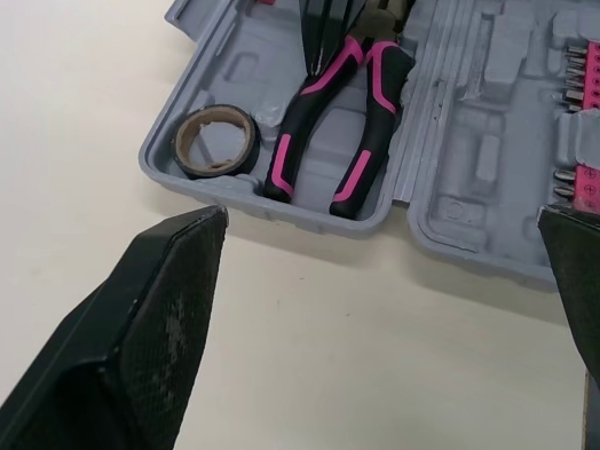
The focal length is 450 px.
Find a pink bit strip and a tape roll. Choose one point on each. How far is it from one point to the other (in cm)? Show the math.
Pink bit strip: at (352, 181), depth ≈ 19.3 cm
Tape roll: at (243, 163), depth ≈ 20.8 cm
Gap in the image plane ≈ 5.1 cm
Depth gap = 20.8 - 19.3 = 1.5 cm
Distance = √(gap in the image plane² + depth gap²) = √(5.1² + 1.5²) = 5.3 cm
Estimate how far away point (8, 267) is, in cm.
20.7
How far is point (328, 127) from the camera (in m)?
0.224
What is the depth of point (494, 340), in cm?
18.4
